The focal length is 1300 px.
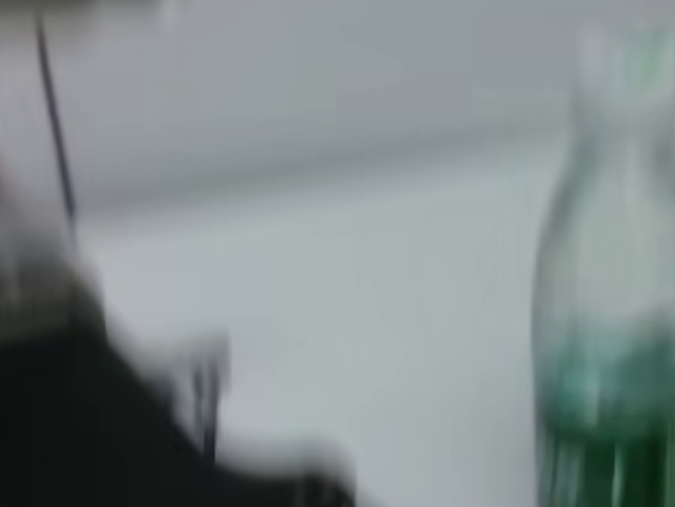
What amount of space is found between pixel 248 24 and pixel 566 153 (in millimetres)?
219

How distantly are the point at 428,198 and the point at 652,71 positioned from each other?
16.49 inches

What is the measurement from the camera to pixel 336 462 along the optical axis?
0.536 meters

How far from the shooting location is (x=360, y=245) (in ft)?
2.383

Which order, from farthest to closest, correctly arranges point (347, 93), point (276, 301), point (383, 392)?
point (347, 93)
point (276, 301)
point (383, 392)

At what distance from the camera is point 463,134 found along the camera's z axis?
815mm

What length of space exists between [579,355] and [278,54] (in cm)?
43.2

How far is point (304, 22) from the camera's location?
77.0 cm

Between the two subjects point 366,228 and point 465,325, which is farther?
point 366,228

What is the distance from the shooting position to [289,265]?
0.711 meters

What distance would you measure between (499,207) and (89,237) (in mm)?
238

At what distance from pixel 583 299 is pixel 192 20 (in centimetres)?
43.7

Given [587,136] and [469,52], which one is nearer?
[587,136]

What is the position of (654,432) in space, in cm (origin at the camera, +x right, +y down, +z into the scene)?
(9.5, 5.4, 38.4)

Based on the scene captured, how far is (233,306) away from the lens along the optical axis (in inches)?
26.53

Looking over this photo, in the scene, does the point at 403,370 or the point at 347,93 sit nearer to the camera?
the point at 403,370

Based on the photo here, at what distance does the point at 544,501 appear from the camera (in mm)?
417

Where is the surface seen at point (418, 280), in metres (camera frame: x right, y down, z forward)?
(0.042, 0.014, 0.681)

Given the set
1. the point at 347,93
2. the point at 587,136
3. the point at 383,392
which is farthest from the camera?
the point at 347,93

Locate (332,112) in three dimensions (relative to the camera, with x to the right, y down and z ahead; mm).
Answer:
(-3, -86, 796)

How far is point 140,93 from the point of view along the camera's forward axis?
77.2 centimetres

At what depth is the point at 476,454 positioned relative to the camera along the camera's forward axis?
53.1 centimetres

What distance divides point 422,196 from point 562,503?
0.394 meters
